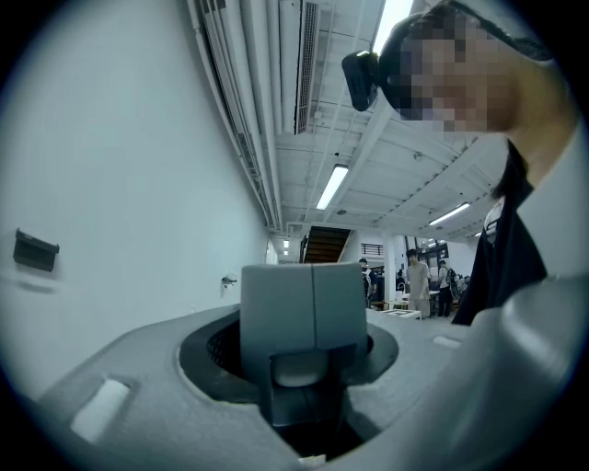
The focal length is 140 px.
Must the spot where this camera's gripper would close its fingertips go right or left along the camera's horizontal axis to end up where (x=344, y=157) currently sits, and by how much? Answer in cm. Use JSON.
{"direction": "right", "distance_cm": 80.4}

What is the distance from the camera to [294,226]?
3925 mm

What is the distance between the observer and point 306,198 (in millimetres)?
2932

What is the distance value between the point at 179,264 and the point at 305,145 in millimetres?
1966

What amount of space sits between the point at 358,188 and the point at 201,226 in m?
2.595

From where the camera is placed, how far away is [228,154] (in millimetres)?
1435

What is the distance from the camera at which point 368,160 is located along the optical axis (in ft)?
5.868

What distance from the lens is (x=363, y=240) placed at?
13.207 feet

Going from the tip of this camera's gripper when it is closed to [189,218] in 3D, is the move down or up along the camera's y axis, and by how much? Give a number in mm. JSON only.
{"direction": "up", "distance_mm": 172}

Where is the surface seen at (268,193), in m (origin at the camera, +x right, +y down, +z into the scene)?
(-0.360, -0.682, 2.325)

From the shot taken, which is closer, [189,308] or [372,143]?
[189,308]

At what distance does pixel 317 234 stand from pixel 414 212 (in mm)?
2646

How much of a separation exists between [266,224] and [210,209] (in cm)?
253.5

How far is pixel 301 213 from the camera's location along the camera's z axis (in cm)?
358.8

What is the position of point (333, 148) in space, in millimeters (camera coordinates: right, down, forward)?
(611, -1173, 1705)

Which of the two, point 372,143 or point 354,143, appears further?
point 354,143

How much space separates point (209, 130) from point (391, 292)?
15.288 feet

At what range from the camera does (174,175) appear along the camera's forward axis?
0.747 m

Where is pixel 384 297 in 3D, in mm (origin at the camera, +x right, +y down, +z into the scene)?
(2590, 1760, 3181)

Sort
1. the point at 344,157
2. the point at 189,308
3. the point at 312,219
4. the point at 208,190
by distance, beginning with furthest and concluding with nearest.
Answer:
the point at 312,219 → the point at 344,157 → the point at 208,190 → the point at 189,308

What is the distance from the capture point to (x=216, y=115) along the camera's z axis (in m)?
1.022

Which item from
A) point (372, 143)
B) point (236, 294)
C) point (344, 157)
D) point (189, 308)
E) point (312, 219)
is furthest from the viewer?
point (312, 219)

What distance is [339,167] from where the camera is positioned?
62.99 inches

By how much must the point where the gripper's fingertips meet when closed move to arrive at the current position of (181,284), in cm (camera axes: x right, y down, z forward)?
(-84.2, 34.7, 78.0)

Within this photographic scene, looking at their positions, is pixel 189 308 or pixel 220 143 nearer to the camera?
pixel 189 308

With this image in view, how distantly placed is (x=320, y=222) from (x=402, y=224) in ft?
8.156

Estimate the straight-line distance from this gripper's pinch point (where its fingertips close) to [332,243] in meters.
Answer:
4.101
